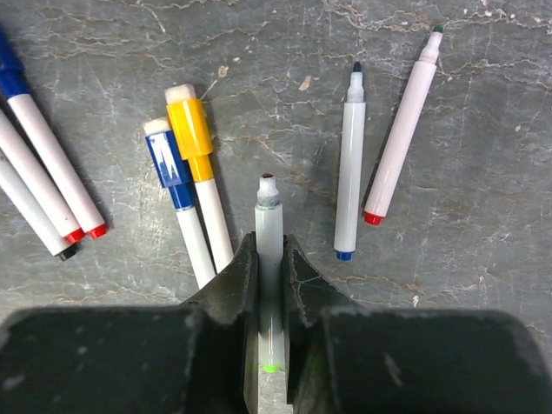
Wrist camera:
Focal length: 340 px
Is pixel [64, 63] nearer to the camera than pixel [225, 402], or the other way round?
A: pixel [225, 402]
B: pixel [64, 63]
A
Which is closest to the camera between pixel [497, 182] and pixel [523, 391]?
A: pixel [523, 391]
B: pixel [497, 182]
A
Tell me the distance between the camera and pixel [231, 123].
A: 9.8 cm
B: 3.9 cm
C: 6.2 cm
D: 15.4 cm
D
distance camera pixel [269, 126]
A: 15.3 cm
B: 30.6 cm
A
What's the depth of pixel [129, 245] in this frame?
A: 12.2 cm
B: 17.1 cm
C: 8.7 cm
B
How far is pixel [64, 63] from pixel [231, 123]?
A: 7.9 cm
B: 4.5 cm
A
